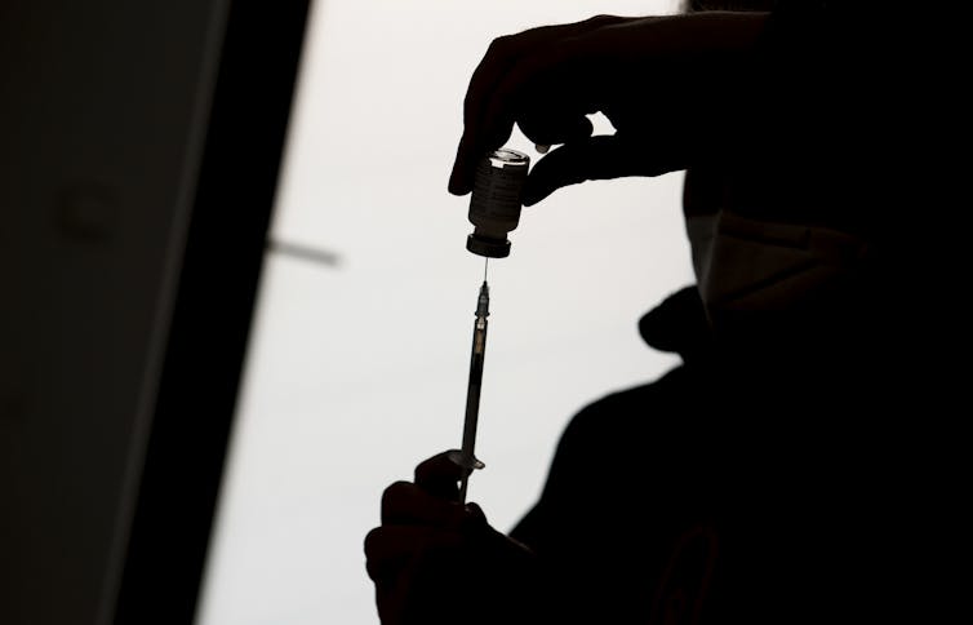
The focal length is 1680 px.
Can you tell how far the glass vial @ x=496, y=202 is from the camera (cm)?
56.2 centimeters or so.
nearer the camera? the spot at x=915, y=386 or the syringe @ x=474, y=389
the spot at x=915, y=386
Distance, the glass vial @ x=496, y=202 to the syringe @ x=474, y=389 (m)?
approx 0.072 meters
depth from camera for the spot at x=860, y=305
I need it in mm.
The spot at x=860, y=305 sits about 488 millimeters away.
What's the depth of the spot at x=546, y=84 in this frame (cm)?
The spot at x=546, y=84 sits about 53.1 centimeters away.
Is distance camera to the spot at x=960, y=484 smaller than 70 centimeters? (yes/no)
yes
